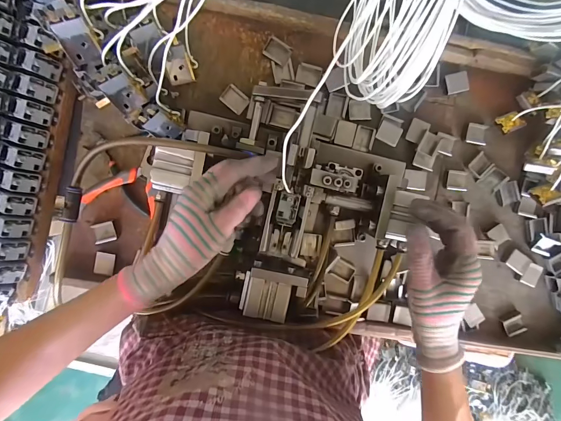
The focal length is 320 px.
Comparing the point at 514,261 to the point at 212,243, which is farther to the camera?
the point at 514,261

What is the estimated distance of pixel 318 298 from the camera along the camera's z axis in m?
0.442

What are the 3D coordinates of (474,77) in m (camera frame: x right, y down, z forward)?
(0.273, -0.187, 0.446)

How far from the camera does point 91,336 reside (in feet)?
1.017

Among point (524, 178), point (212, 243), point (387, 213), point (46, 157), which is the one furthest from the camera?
point (524, 178)

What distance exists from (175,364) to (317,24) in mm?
417

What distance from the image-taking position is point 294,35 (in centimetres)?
42.9

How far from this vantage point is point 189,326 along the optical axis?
1.324 ft

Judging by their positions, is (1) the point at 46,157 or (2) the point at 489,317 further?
(2) the point at 489,317

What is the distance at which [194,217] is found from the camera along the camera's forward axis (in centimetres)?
29.5

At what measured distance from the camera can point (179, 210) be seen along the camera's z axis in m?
0.301

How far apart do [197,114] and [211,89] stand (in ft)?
0.129

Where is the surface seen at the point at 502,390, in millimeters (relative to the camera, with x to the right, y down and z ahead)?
(812, 658, 1166)

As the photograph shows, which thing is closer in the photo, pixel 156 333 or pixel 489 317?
pixel 156 333

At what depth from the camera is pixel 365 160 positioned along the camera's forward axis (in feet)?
1.444

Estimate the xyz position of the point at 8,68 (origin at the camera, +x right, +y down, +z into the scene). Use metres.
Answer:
(-0.320, -0.168, 0.388)

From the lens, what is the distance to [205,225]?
0.291 metres

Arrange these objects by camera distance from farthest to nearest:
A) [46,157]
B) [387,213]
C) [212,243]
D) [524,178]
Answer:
1. [524,178]
2. [46,157]
3. [387,213]
4. [212,243]

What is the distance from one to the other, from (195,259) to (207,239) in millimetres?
23

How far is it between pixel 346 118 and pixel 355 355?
0.329 meters

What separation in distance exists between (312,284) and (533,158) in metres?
0.346

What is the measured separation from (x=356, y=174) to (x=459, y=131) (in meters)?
0.182

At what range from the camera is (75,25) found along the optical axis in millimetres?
309
